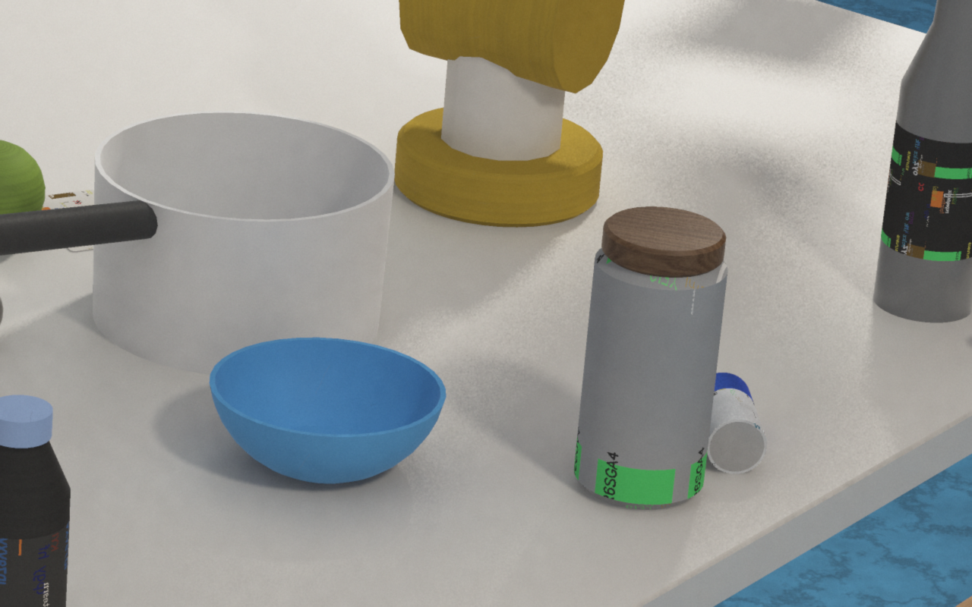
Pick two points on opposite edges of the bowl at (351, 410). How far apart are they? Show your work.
True size ≈ 11.7 cm
Endpoints: (216, 410), (440, 410)
Size in pixels = 440 − 216 = 224 px
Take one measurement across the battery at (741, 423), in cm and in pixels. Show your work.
True size ≈ 2.8 cm
Endpoints: (710, 421), (762, 426)
Size in pixels = √((762 − 710)² + (426 − 421)²) = 52 px
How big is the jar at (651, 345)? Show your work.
True size ≈ 16.0 cm
Endpoints: (633, 508), (667, 207)
Size in pixels = √((667 − 633)² + (508 − 207)²) = 303 px
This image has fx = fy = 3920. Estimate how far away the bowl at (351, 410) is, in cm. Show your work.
Depth = focal length × true size ÷ size in pixels = 3920 × 11.7 ÷ 224 = 204.8 cm
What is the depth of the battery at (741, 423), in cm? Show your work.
Depth = focal length × true size ÷ size in pixels = 3920 × 2.8 ÷ 52 = 211.1 cm
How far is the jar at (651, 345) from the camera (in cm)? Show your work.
Depth = focal length × true size ÷ size in pixels = 3920 × 16.0 ÷ 303 = 207.0 cm
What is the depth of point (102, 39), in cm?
267.4
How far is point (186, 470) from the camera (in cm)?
207.0
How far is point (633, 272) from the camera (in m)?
2.020
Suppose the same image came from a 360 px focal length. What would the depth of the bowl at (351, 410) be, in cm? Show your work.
Depth = focal length × true size ÷ size in pixels = 360 × 11.7 ÷ 224 = 18.8 cm
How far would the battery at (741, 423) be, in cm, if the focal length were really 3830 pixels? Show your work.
Depth = focal length × true size ÷ size in pixels = 3830 × 2.8 ÷ 52 = 206.2 cm
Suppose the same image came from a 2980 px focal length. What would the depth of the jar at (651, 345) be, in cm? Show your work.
Depth = focal length × true size ÷ size in pixels = 2980 × 16.0 ÷ 303 = 157.4 cm
